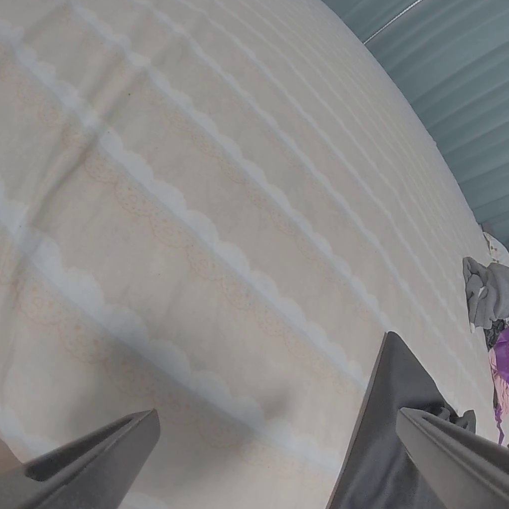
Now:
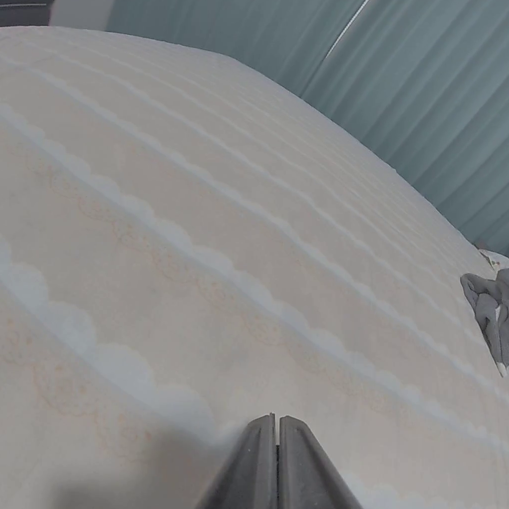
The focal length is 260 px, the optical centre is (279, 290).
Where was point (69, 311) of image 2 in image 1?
[339, 260]
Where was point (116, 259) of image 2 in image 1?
[345, 235]
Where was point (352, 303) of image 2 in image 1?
[412, 268]
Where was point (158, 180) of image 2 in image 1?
[342, 181]
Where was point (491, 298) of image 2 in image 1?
[480, 279]
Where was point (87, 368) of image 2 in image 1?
[350, 285]
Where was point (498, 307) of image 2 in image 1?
[482, 287]
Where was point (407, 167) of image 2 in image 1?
[443, 140]
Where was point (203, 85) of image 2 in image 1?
[320, 59]
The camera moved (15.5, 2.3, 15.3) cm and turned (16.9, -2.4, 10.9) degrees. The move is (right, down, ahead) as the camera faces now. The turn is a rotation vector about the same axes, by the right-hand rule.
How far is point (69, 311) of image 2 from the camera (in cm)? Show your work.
Same point in image 1: (339, 260)
Lens distortion: too large to triangulate
Depth by eye: about 8.9 cm
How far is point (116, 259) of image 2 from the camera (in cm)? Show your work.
Same point in image 1: (345, 235)
Lens distortion: too large to triangulate
Depth by eye: about 11.4 cm
